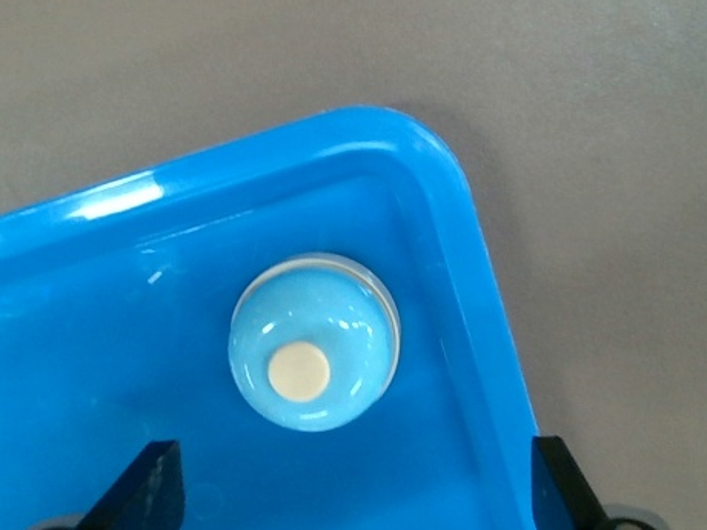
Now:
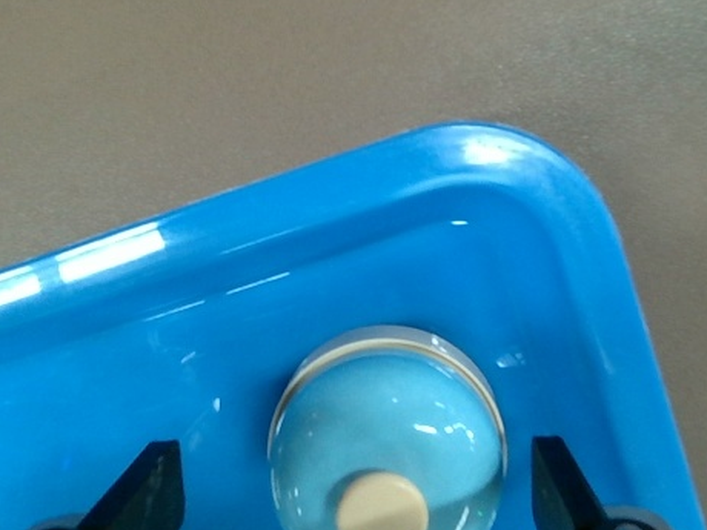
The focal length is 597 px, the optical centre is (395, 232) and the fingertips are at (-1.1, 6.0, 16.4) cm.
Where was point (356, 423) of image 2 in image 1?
[287, 312]
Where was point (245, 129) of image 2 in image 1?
[218, 106]
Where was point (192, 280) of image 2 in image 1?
[177, 214]
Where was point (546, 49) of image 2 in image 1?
[438, 53]
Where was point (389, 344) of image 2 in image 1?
[317, 263]
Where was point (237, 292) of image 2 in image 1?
[210, 225]
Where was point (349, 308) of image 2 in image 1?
[293, 239]
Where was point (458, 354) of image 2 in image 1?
[369, 274]
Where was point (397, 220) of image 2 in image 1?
[321, 174]
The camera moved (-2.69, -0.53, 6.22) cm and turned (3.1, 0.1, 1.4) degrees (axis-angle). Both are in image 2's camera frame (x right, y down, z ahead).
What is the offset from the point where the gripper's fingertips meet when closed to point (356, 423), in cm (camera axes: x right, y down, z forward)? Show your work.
Match in image 1: (287, 312)
Lens distortion: small
With the camera's turn undone = (287, 312) rotated by (-3.1, -0.1, -1.4) degrees = (287, 348)
Disparity in y = 348 - 423 = -75 px
Pixels from centre = 348 - 232 = 116 px
Depth = (focal length * move down - pixels from centre * move ahead) / disparity = (597 * (-0.53) - 116 * 6.22) / (-75) = (-316.41 - 721.52) / (-75) = -1037.93 / (-75) = 13.8 cm
Right of the camera = (x - centre x) * depth / focal length = (356 - 395) * 13.8 / 597 = -0.9 cm
Down from the camera = (y - centre y) * depth / focal length = (423 - 232) * 13.8 / 597 = 4.4 cm
Offset = (right, down, depth) - fingertips = (-0.9, 4.4, 13.8) - (-1.1, 6.0, 16.4) = (0.2, -1.6, -2.6) cm
Would closing now pinch that exact spot? maybe
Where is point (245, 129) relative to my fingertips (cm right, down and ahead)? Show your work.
Match in image 1: (218, 106)
Lens distortion: small
With the camera's turn undone = (218, 106) rotated by (-3.1, -0.1, -1.4) degrees = (216, 144)
Disparity in x = 216 - 245 = -29 px
Pixels from centre = 216 - 395 = -179 px
Depth = (focal length * move right - pixels from centre * move ahead) / disparity = (597 * (-2.69) - (-179) * 6.22) / (-29) = (-1605.93 - (-1113.38)) / (-29) = -492.55 / (-29) = 17.0 cm
Right of the camera = (x - centre x) * depth / focal length = (245 - 395) * 17.0 / 597 = -4.3 cm
Down from the camera = (y - centre y) * depth / focal length = (129 - 232) * 17.0 / 597 = -2.9 cm
Offset = (right, down, depth) - fingertips = (-4.3, -2.9, 17.0) - (-1.1, 6.0, 16.4) = (-3.2, -8.9, 0.6) cm
Would closing now pinch that exact spot? no
